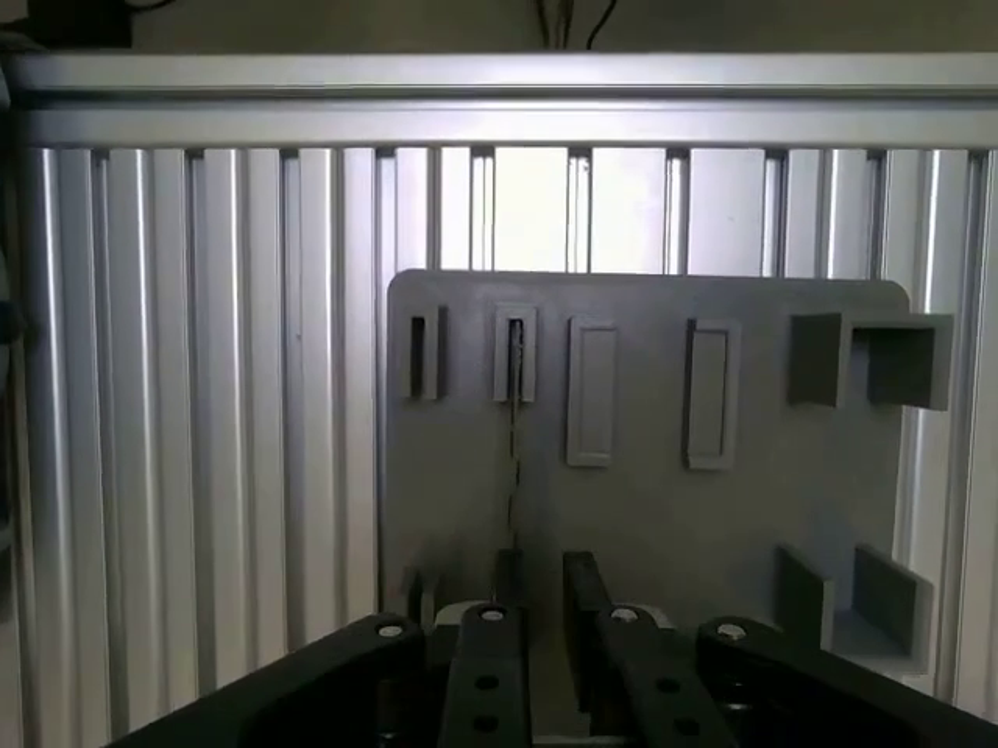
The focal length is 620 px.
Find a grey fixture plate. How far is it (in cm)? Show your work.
Pixel: (683, 529)
Edge pixels: (387, 450), (895, 471)
Span in pixels = √((895 - 387)² + (471 - 450)²) = 508 px
Physical span ≈ 20.6 cm
Distance from the camera = focal length × physical span / span in pixels = 620 × 20.6 / 508 = 25.1 cm
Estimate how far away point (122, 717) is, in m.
0.270
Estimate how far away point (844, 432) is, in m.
0.245
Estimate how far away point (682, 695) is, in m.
0.080
